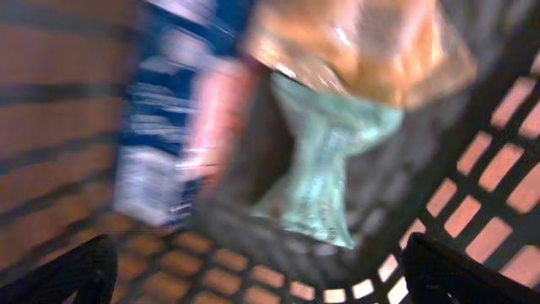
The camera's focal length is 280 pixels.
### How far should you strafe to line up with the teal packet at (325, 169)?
Something like 3.6 centimetres to the right.

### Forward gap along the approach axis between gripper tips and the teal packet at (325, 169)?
Around 8.6 centimetres forward.

